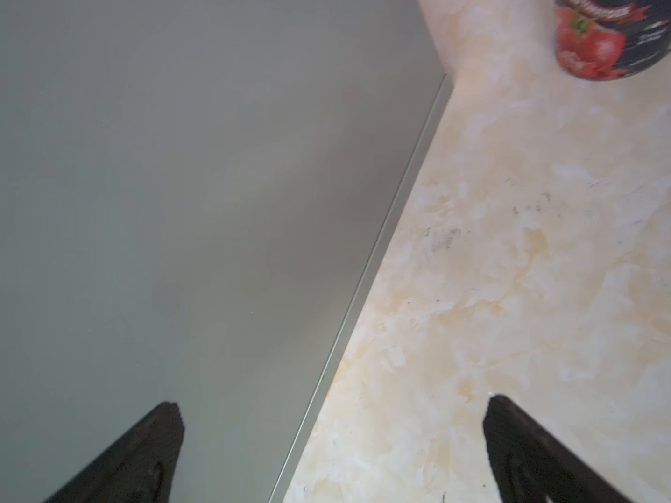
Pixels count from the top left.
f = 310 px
Compute the lateral displacement of the tomato can at pixel 614,22 from the center of the fingertips.
right 6.6 in
Along the gripper frame's vertical axis, how far is the tomato can at pixel 614,22 from where the gripper points?
up 4.3 in
With 3 in more along my pointing direction, would I still be short of the tomato can at pixel 614,22?
yes
